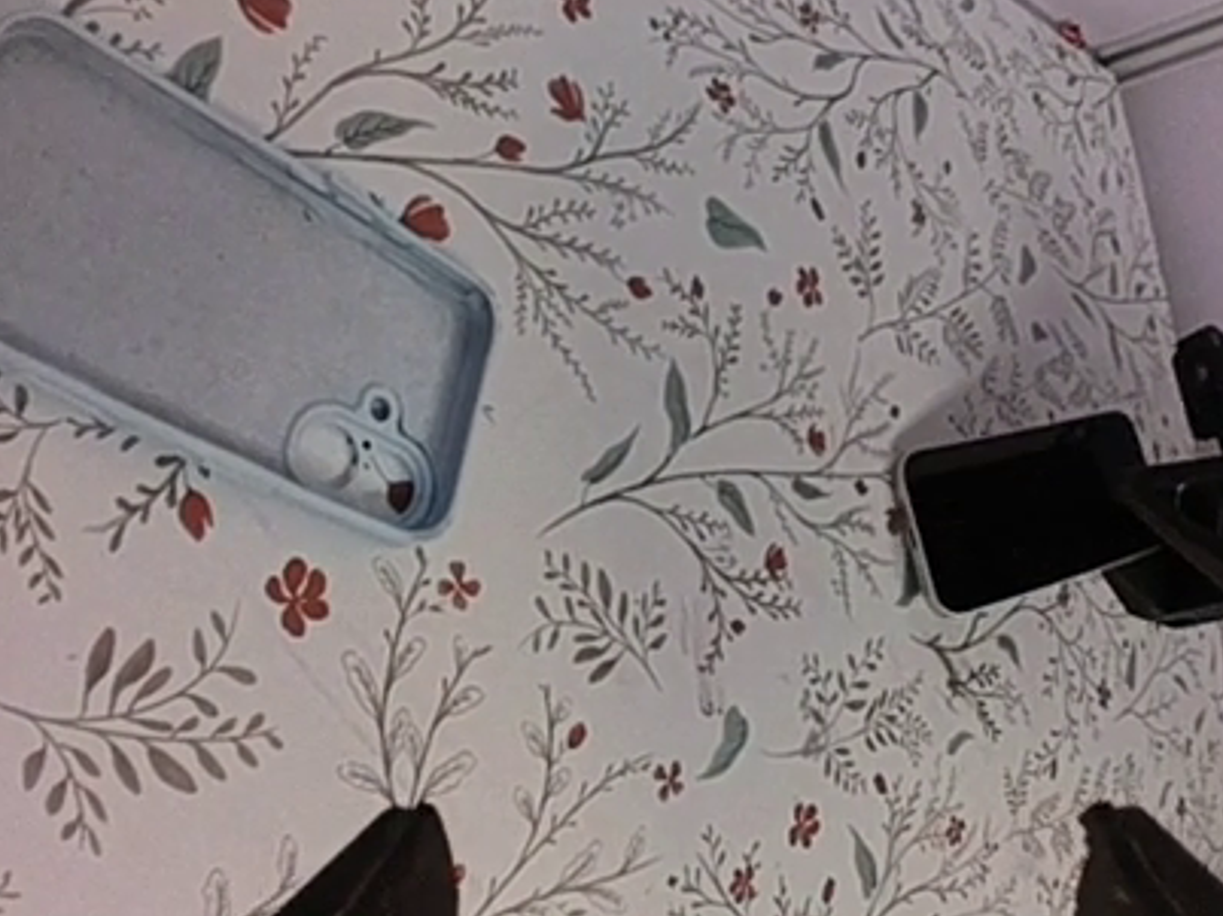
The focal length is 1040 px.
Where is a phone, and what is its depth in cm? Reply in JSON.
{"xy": [1008, 512], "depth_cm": 43.7}
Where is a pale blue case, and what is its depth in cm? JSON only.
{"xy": [89, 229], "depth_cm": 19.5}
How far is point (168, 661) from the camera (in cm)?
19.0
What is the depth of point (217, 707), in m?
0.195
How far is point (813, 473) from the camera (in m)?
0.379
